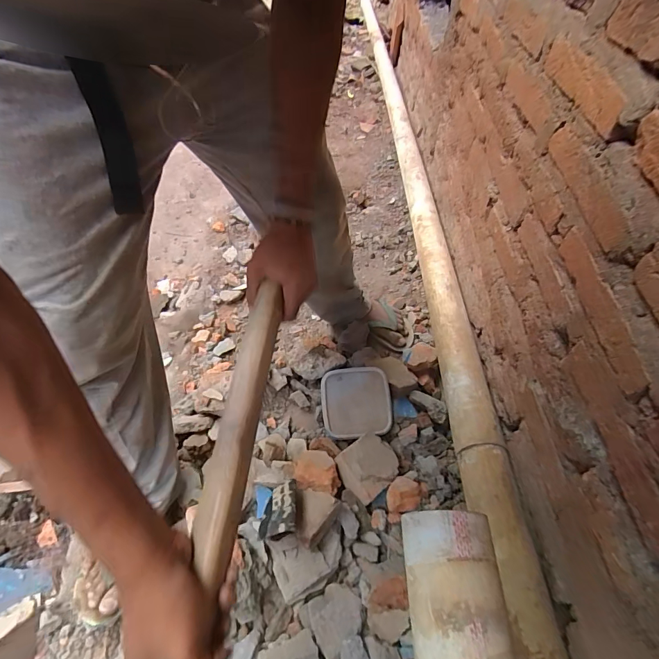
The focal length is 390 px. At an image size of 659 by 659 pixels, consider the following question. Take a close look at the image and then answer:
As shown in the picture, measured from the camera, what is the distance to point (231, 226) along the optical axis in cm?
138.9

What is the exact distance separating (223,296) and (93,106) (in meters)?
0.831

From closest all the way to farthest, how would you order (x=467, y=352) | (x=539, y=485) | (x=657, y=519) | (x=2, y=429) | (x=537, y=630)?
(x=2, y=429) → (x=657, y=519) → (x=537, y=630) → (x=539, y=485) → (x=467, y=352)

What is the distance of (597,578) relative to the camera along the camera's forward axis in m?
0.414

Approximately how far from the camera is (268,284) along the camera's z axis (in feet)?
1.515

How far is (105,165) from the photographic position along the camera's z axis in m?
0.451

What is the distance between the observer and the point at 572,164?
46.7cm

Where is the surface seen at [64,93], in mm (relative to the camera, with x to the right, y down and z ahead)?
(-273, -242, 401)

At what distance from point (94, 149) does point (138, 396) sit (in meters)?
0.372

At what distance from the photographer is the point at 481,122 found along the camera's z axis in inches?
30.71

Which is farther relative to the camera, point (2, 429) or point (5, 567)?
point (5, 567)

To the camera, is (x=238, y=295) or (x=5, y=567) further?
(x=238, y=295)

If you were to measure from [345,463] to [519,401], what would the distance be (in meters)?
0.340

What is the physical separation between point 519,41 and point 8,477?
4.611 ft

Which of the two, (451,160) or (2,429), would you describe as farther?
(451,160)

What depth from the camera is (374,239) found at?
4.310ft

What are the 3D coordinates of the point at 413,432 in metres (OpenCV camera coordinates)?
(0.187, 0.230, 0.870)

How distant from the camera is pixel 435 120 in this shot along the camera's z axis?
1.228 metres

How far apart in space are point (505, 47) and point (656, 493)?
0.696 metres

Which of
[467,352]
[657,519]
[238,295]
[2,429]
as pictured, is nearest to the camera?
[2,429]

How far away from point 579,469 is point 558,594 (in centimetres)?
16.5

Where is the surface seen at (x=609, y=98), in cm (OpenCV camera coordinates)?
(28.9, -23.8, 40.3)

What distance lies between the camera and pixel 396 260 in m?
1.239
